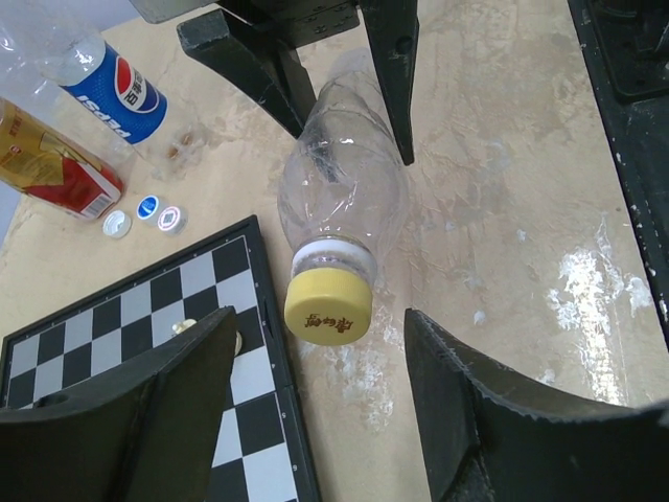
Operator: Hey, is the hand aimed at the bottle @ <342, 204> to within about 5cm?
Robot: Yes.
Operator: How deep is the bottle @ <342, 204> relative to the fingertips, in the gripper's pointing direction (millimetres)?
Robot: 35mm in the pointing direction.
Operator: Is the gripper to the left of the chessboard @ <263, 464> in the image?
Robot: No.
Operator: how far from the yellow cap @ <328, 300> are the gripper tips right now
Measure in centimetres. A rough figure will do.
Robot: I estimate 2cm.
